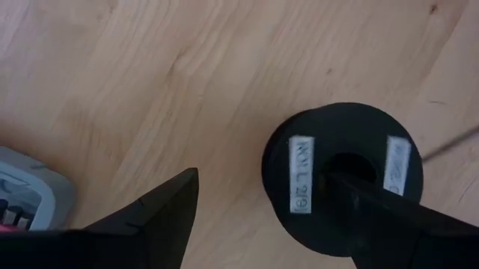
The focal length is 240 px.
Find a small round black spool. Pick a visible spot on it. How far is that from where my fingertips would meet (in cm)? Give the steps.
Where the fingertips would meet: at (263, 179), depth ≈ 11.0 cm
Small round black spool: at (349, 127), depth ≈ 10.1 cm
Ahead = object depth - fingertip depth = 10.1 - 11.0 = -0.9 cm
Right of the fingertips ≈ 3.5 cm
Down from the fingertips ≈ -2.3 cm
Distance = √(ahead² + right² + down²) = √((-0.9)² + 3.5² + (-2.3)²) = 4.3 cm
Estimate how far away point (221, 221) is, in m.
0.139
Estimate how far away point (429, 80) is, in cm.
13.7
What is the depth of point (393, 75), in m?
0.137
